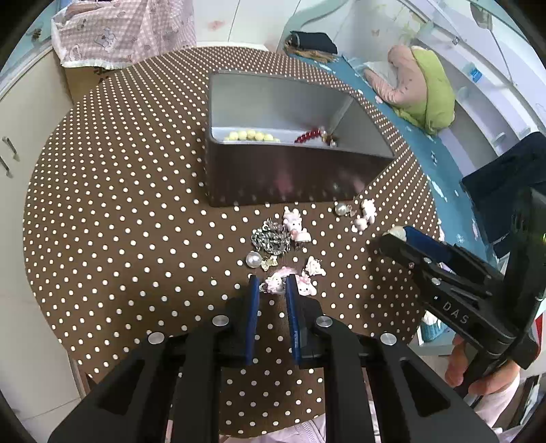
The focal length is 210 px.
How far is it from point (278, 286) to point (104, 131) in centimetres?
24.4

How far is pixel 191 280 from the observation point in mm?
135

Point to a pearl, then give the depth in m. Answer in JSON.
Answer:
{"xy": [253, 260], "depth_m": 0.147}

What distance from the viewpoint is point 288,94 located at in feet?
0.57

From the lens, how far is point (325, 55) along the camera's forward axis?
1.07 meters

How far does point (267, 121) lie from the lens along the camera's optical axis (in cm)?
20.3

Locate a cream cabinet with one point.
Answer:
[27, 153]

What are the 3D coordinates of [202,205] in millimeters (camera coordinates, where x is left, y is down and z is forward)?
(57, -19, 159)

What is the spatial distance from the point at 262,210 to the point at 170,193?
0.258 ft

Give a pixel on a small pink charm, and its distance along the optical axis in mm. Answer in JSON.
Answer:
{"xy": [275, 281], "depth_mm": 136}

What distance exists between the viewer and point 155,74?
22.1cm

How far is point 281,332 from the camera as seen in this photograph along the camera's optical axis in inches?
5.36

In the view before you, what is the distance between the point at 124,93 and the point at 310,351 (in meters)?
0.34

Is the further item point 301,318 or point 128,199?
point 128,199

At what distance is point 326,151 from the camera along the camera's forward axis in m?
0.13

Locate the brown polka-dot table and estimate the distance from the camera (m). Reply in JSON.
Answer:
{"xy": [119, 204], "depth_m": 0.139}

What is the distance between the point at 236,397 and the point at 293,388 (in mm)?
41

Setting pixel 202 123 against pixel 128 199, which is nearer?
pixel 128 199

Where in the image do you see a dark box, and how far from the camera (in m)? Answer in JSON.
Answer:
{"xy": [300, 170], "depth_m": 0.141}

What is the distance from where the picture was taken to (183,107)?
0.20m

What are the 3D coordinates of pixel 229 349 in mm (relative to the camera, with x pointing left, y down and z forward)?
(17, 45, 69)
